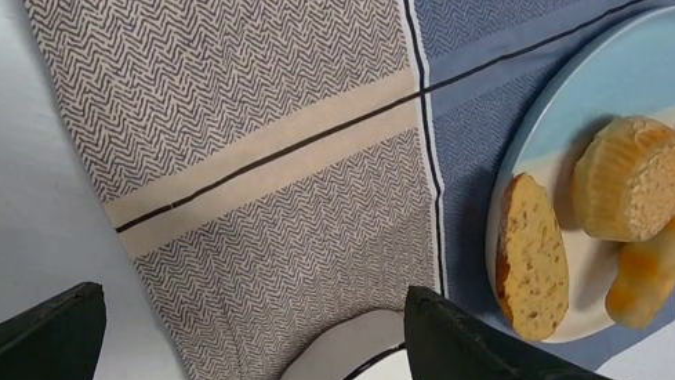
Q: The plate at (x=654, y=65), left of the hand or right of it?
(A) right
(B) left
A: A
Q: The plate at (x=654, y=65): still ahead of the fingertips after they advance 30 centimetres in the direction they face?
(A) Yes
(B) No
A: B
